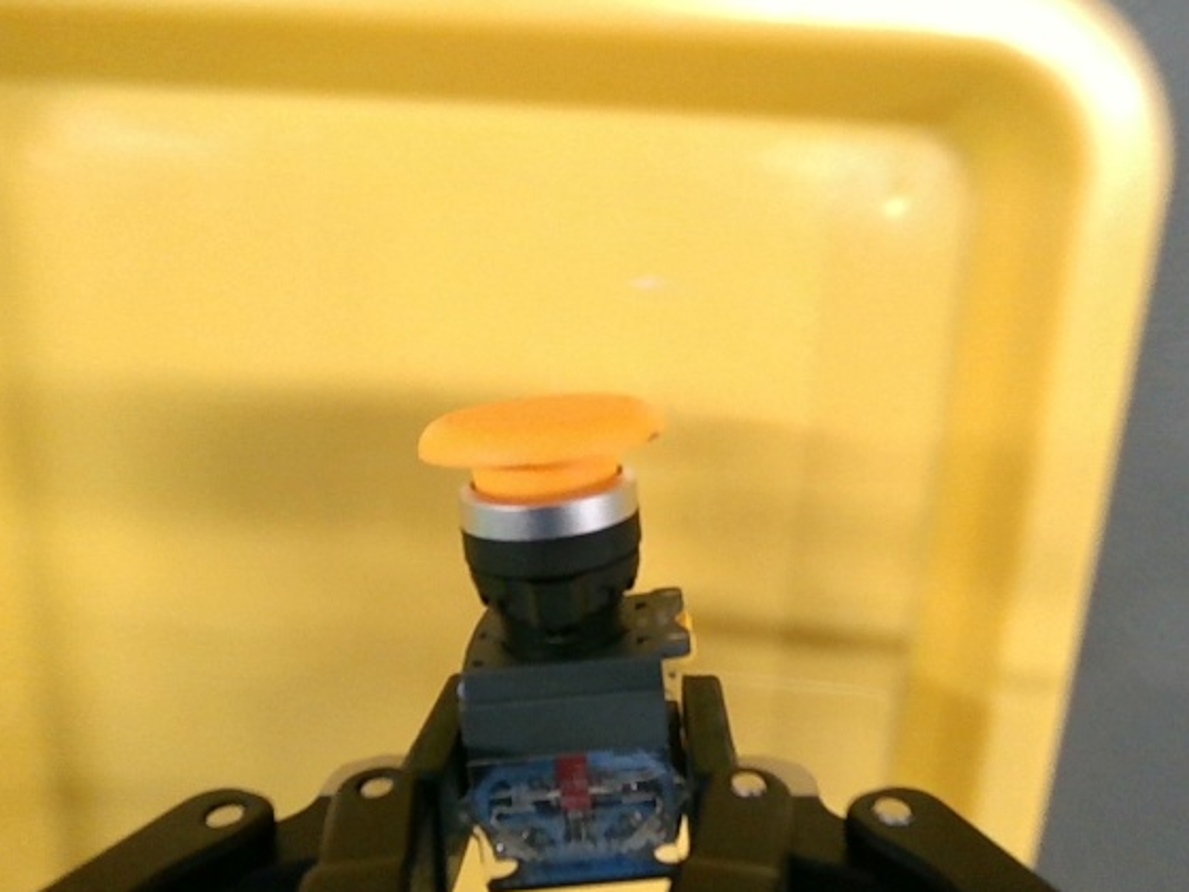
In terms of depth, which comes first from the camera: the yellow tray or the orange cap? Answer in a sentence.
Between the yellow tray and the orange cap, the one that comes first in depth is the orange cap.
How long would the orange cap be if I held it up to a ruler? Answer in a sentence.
The maximum extent of the orange cap is roughly 0.035 meters.
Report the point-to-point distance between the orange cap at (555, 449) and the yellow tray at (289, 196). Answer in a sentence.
The Euclidean distance from the orange cap at (555, 449) to the yellow tray at (289, 196) measures 0.099 meters.
